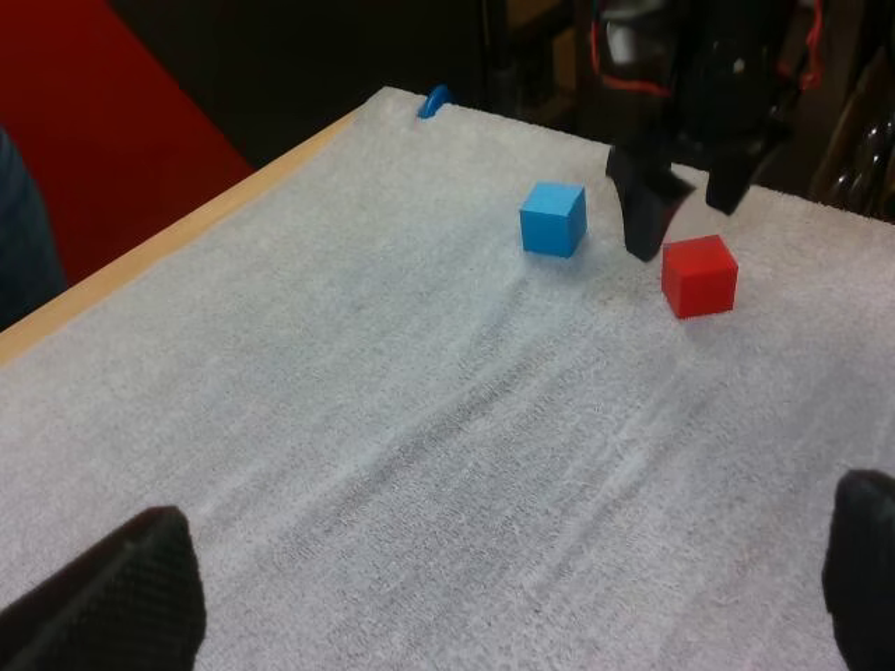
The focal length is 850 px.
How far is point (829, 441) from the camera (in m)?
0.481
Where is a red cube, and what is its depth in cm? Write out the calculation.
Position in the image: (701, 266)
Opposite edges: (661, 283), (737, 270)
Span in the image = √((737 − 661)² + (283 − 270)²) = 77 px
Actual span ≈ 5.0 cm
Distance from the camera = focal length × actual span / span in the image = 850 × 5.0 / 77 = 55.2 cm
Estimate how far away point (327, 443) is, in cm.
51.8
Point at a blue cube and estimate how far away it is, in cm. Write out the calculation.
Position in the image: (554, 217)
Opposite edges: (553, 183), (553, 255)
Span in the image = 255 − 183 = 72 px
Actual span ≈ 5.4 cm
Distance from the camera = focal length × actual span / span in the image = 850 × 5.4 / 72 = 63.8 cm
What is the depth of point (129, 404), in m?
0.560
